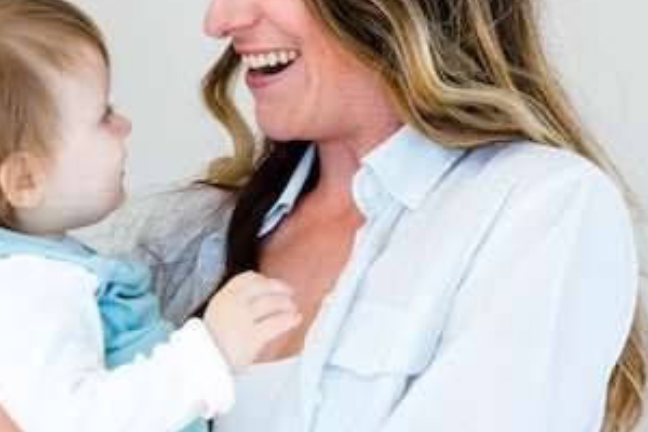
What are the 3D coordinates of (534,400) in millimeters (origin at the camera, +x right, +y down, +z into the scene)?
(156, 137, 1316)

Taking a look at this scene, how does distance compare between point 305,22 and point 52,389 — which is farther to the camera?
point 305,22

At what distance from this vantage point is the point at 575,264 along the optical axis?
4.45 feet

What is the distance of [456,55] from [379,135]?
0.56ft

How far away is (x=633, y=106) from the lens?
3.39 m

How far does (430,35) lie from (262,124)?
214 millimetres

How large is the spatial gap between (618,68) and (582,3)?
0.14 m

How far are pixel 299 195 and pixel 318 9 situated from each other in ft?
1.06

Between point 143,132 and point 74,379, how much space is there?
2450 mm

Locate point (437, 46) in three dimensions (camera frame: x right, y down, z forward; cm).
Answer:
(10, -15, 152)

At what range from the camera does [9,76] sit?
145cm

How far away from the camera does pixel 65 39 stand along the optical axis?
1.49 metres

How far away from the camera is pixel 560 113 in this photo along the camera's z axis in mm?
1573

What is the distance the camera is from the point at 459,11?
60.8 inches

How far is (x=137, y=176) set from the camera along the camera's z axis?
12.4ft

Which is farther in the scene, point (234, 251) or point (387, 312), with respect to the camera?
point (234, 251)

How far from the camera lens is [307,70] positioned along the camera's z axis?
1.61m

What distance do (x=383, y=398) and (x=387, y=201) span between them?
0.79ft

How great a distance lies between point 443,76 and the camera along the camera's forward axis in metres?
1.53

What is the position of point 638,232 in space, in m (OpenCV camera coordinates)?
(0.53, 0.03, 2.98)
